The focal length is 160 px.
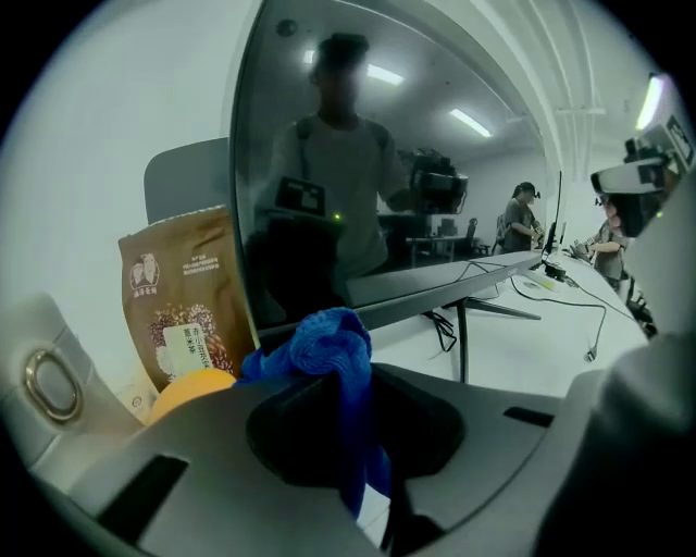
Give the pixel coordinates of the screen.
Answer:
(382, 163)

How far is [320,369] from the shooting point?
78mm

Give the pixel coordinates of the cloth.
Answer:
(322,344)
